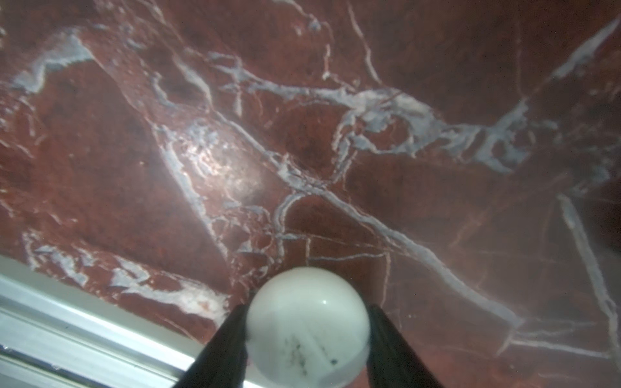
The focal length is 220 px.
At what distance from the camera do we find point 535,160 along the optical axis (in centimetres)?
8.1

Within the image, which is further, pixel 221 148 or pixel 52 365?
pixel 52 365

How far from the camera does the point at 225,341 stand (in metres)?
0.07

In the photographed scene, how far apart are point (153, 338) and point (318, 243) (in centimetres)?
9.5

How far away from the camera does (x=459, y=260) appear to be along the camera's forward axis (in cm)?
9.4

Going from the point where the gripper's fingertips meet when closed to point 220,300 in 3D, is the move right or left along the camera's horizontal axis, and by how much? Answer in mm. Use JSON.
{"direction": "left", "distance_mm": 39}

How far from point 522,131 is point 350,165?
0.06 meters

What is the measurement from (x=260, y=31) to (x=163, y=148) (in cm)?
5.2

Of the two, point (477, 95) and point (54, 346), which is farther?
point (54, 346)

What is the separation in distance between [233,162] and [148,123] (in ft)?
0.11

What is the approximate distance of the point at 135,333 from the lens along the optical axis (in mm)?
107

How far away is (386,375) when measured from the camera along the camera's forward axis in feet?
0.24

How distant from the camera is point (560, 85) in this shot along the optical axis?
74mm

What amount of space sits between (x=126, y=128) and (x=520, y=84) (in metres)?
0.14

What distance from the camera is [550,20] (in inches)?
2.70

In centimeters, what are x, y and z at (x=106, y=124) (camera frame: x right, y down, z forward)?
(-7.2, -2.3, 8.0)

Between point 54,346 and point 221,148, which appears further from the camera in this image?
point 54,346

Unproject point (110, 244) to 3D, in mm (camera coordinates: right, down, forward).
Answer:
(-83, 22, 94)

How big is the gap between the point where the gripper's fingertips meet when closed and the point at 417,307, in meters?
0.05

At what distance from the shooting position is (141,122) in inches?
3.12

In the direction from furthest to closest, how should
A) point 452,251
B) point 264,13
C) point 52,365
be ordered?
point 52,365 > point 452,251 > point 264,13

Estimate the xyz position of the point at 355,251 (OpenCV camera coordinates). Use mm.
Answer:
(22, 24, 93)

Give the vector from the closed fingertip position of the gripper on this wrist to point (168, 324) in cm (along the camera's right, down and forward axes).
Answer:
(-6.7, 1.0, 1.1)

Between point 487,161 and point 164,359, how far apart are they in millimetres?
169

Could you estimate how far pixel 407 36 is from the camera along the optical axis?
71mm

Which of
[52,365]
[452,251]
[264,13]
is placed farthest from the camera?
[52,365]

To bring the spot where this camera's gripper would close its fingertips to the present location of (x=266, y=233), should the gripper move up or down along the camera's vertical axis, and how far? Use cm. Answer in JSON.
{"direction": "up", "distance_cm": 3.4}
